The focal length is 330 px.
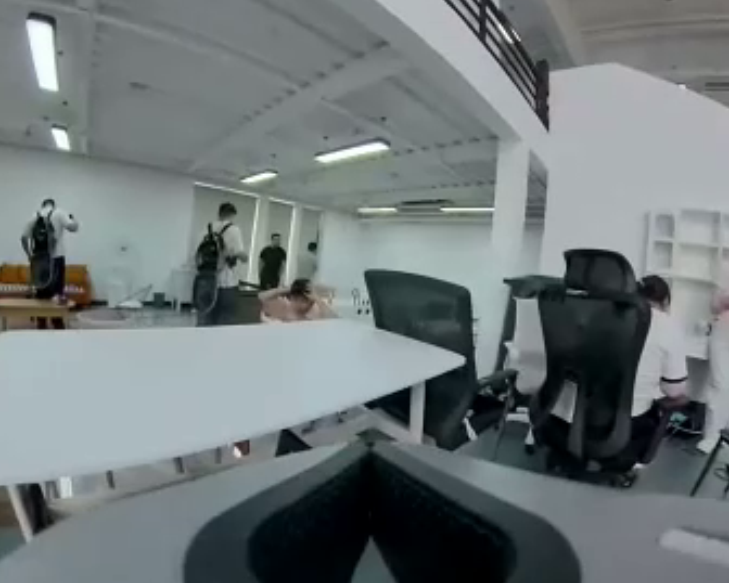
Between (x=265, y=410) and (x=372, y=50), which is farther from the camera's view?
(x=372, y=50)

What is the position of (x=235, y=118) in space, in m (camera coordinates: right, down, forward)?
(-1.563, -2.092, 3.533)

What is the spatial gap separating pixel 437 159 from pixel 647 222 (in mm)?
2551

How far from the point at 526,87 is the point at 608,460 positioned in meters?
3.903

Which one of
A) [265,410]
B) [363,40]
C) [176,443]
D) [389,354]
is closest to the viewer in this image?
[176,443]

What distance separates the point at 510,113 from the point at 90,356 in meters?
3.214

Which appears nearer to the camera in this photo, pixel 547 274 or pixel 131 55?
pixel 131 55

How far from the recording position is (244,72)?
255.5 cm

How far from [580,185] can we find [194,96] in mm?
4292

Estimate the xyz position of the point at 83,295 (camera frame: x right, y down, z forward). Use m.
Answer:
(-4.512, 0.091, 4.347)

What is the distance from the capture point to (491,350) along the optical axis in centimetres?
287.3

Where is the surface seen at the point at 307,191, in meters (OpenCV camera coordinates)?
(-0.982, -1.702, 5.398)

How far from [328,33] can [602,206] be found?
3.046 metres

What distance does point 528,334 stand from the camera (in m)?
2.091

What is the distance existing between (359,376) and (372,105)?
3114mm

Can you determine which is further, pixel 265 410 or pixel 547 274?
pixel 547 274

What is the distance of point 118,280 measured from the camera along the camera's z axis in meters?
4.697

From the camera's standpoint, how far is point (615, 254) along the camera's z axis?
98.6 cm

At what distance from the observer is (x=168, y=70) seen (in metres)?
2.435

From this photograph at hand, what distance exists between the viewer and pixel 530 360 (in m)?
2.063

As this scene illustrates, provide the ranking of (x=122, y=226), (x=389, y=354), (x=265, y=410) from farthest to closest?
(x=122, y=226), (x=389, y=354), (x=265, y=410)

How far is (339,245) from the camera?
576.7 centimetres

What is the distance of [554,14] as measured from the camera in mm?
3435
